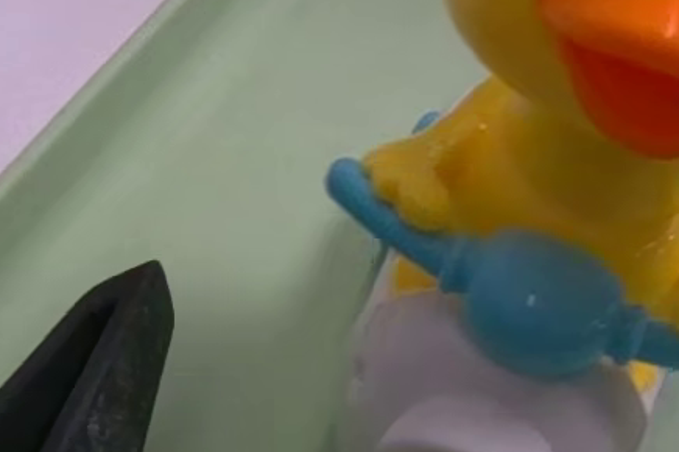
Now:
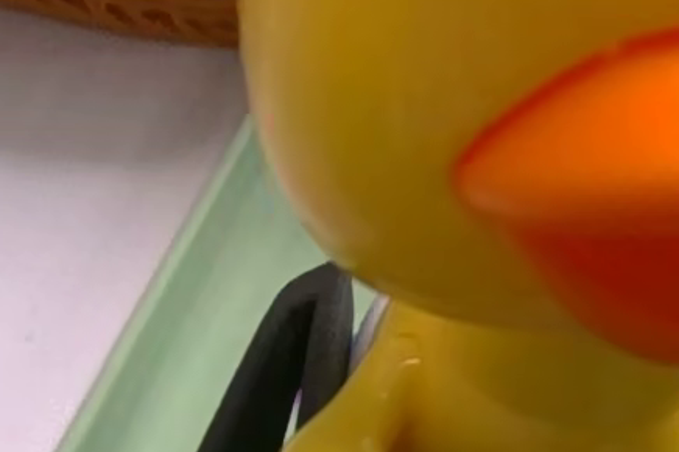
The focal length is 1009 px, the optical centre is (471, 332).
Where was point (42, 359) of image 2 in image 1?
out of view
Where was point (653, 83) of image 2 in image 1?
moved
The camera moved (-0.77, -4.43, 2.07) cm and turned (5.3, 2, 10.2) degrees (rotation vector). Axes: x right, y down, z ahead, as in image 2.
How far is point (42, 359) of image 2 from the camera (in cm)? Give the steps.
In image 1: out of view, so can't triangulate
Depth ≈ 19.0 cm
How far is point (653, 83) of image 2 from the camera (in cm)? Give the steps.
In image 1: it moved, so can't triangulate
Depth ≈ 6.3 cm
